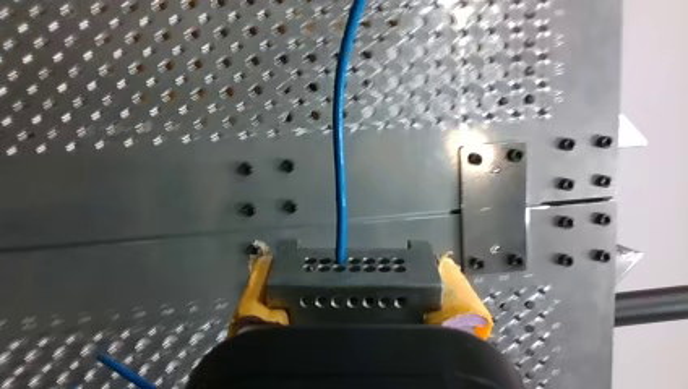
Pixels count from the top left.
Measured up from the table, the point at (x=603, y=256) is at 0 cm.
